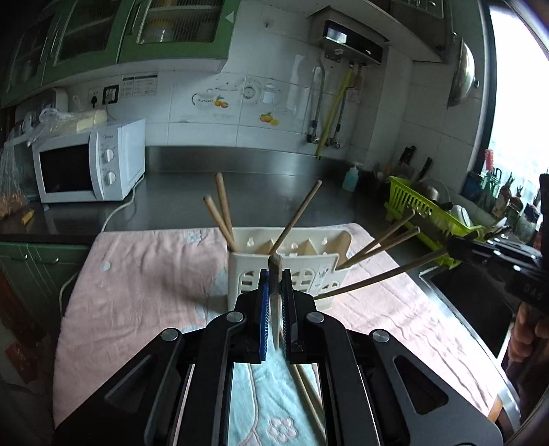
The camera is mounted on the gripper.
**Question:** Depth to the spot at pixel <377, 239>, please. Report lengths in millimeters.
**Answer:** 280 millimeters

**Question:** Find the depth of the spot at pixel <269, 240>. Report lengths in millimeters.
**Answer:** 314 millimeters

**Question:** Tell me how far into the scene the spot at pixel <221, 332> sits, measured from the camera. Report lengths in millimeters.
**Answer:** 67 millimeters

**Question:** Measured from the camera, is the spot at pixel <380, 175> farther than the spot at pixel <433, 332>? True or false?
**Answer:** true

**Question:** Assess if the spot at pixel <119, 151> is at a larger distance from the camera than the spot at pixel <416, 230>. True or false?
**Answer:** true

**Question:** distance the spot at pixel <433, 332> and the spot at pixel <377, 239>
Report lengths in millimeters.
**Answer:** 290 millimeters

